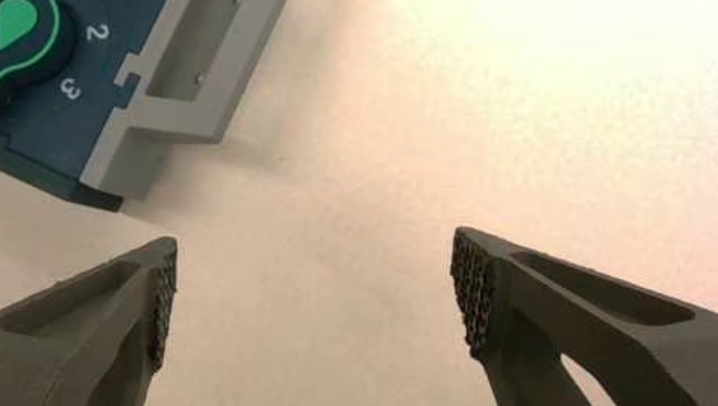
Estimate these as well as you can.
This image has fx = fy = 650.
Find the depth of the green-edged knob seen at (14, 43). Measure in centimeters. No need to be exact. Number only.
=> 25
Find the depth of the point at (426, 159). Measure in centimeters. No need to be exact. Number only.
=> 35
Find the depth of the point at (517, 68). Measure in centimeters. No need to be exact. Number only.
=> 35
